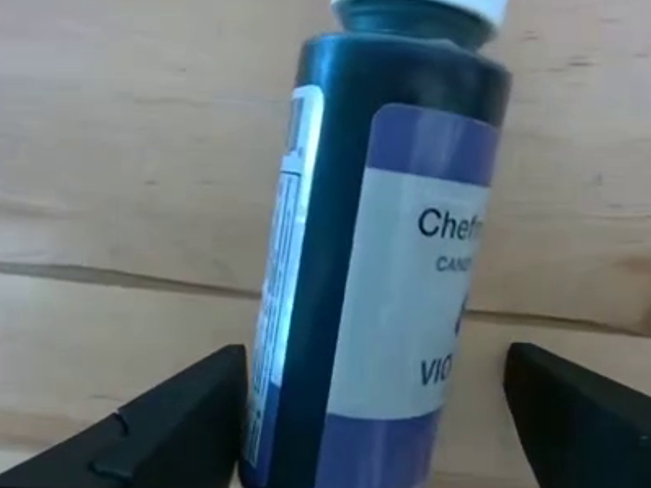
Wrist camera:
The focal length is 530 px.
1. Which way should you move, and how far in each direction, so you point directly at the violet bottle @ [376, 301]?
Left 0.005 m, up 0.027 m.
